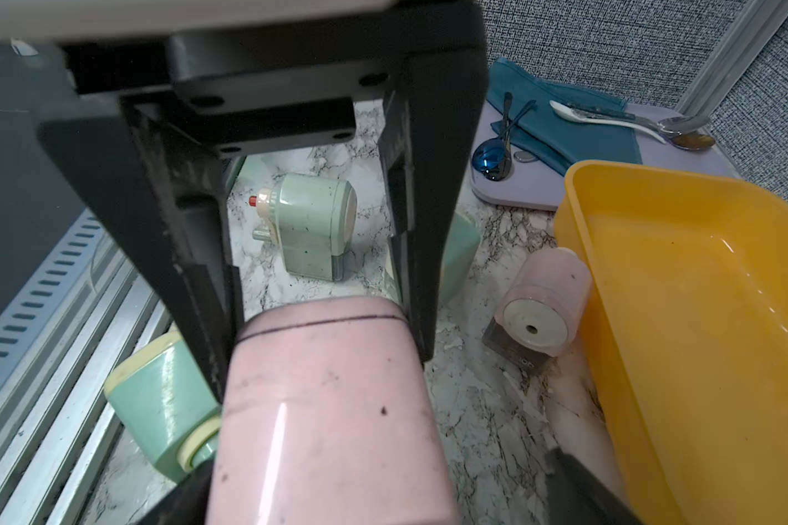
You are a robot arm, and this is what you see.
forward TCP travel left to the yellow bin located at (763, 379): 0.212m.
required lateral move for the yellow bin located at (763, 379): Right.
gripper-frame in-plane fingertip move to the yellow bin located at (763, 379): Right 0.355m, down 0.154m.
